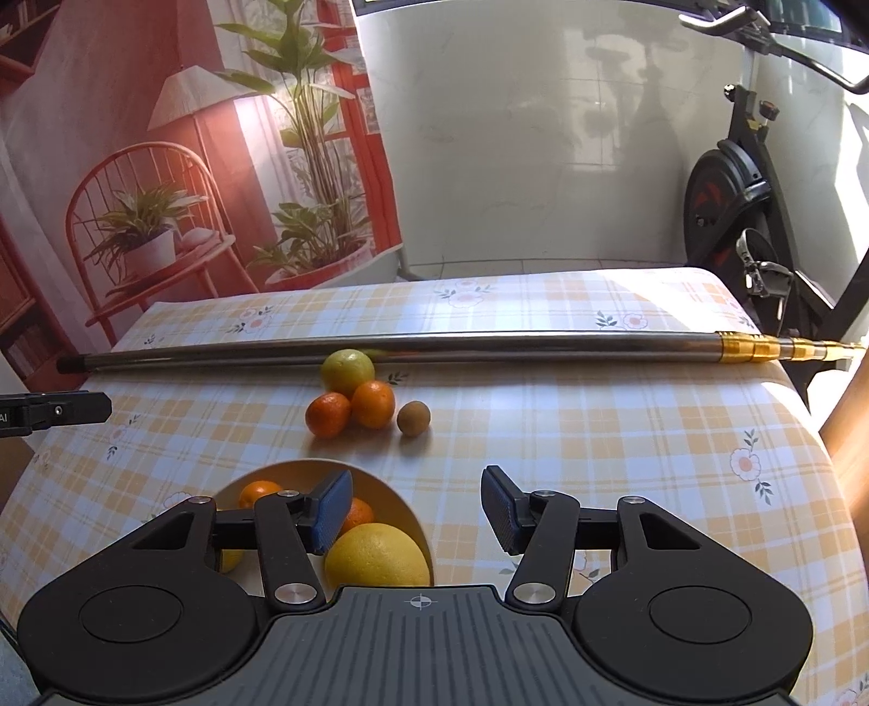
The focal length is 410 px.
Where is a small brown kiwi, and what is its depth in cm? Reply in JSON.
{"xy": [414, 418], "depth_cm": 30.6}
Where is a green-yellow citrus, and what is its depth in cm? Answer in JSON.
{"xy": [347, 371], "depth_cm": 33.5}
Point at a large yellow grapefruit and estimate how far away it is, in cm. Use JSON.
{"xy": [377, 555], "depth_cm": 19.5}
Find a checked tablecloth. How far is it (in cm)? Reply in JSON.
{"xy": [597, 424], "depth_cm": 28.8}
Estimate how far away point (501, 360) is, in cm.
34.8
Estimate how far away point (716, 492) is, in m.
0.220
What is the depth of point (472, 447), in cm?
29.8
